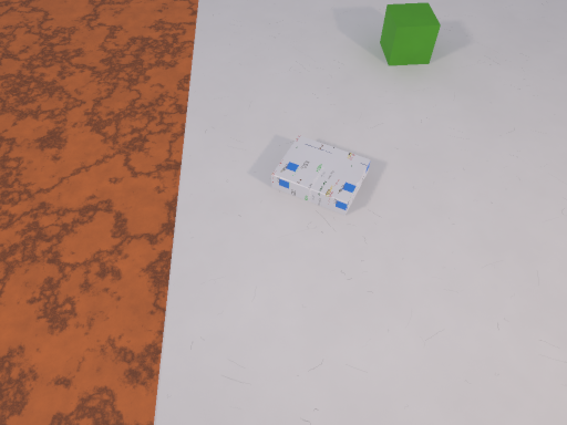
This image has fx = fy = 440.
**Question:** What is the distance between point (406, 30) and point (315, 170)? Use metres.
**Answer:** 0.24 m.

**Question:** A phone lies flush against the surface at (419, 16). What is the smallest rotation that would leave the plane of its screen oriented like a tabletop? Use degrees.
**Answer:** 0 degrees.

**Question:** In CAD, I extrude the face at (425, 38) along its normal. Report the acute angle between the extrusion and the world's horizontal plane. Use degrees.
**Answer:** 0 degrees.

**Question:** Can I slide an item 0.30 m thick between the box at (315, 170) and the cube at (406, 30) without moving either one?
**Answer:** No.

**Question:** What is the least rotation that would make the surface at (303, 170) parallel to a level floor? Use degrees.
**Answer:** 0 degrees.

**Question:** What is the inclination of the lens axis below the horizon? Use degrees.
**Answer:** 53 degrees.

